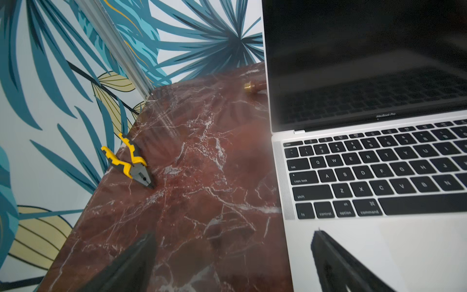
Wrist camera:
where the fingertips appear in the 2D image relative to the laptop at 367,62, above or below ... below
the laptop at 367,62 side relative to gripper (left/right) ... right
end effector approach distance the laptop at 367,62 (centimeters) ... 13.2
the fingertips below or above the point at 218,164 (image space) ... below
